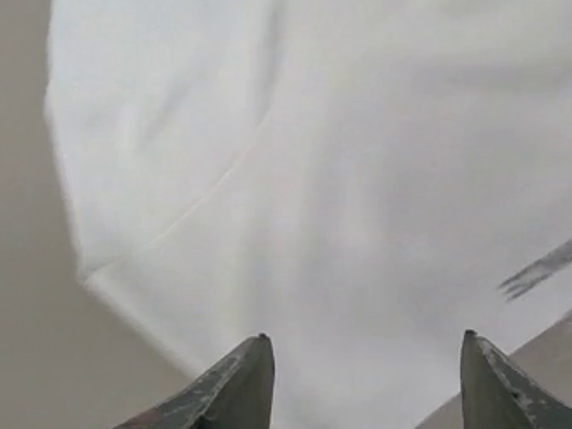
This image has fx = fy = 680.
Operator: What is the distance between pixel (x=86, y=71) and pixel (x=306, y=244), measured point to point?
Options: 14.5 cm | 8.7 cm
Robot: 8.7 cm
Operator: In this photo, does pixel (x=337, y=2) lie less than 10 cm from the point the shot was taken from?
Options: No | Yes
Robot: No
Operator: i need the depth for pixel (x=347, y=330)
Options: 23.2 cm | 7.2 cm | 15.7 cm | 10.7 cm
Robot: 23.2 cm
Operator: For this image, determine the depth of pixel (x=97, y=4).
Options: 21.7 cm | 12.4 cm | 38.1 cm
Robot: 21.7 cm
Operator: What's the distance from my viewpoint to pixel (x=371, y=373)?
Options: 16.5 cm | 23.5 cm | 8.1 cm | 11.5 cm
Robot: 23.5 cm
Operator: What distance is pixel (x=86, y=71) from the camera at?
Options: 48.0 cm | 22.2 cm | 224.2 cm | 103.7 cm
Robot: 22.2 cm
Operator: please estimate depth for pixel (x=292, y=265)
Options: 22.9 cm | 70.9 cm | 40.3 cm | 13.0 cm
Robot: 22.9 cm
